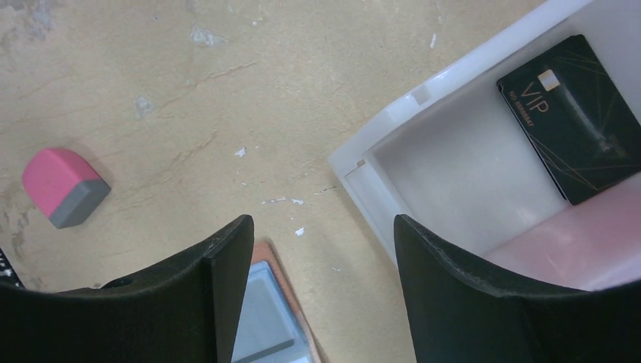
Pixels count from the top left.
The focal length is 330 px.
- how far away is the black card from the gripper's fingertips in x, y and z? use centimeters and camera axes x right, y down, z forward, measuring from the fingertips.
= (15.7, -5.1, 4.8)
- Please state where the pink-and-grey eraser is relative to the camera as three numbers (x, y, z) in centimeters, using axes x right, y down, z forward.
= (-18.9, 0.2, 23.6)
